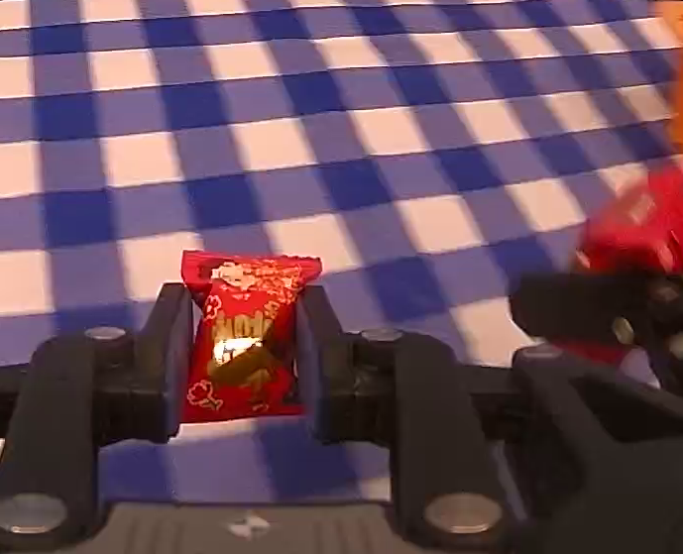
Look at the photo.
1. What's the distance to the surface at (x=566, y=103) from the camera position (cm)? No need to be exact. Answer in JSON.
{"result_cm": 37}
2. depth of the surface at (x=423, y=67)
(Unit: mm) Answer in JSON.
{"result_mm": 363}
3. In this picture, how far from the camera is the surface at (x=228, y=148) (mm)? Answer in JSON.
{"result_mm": 304}
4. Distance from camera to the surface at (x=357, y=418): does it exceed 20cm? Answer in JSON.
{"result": false}
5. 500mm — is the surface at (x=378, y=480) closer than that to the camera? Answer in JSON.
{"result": true}
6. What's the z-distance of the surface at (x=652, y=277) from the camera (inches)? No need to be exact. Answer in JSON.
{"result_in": 6}
